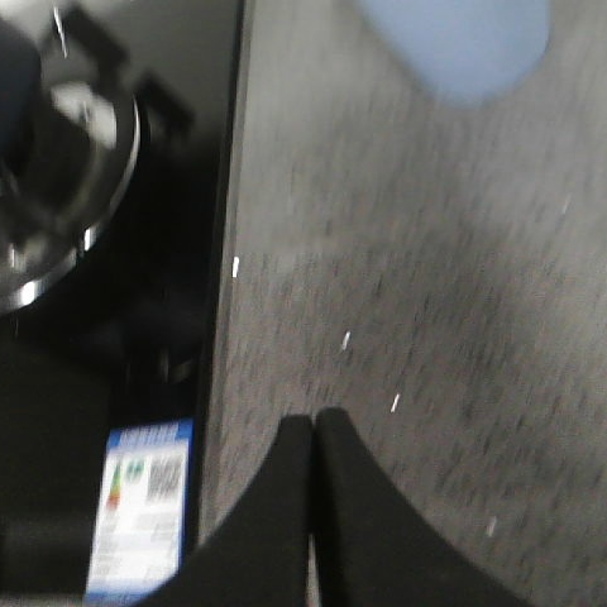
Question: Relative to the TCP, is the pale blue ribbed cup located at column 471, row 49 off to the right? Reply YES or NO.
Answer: YES

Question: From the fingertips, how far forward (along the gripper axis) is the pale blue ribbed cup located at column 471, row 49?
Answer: 5.9 inches or so.

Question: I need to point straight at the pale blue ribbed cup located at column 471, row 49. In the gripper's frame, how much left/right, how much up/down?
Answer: You'd move 2.3 inches to the right and 2.9 inches up.

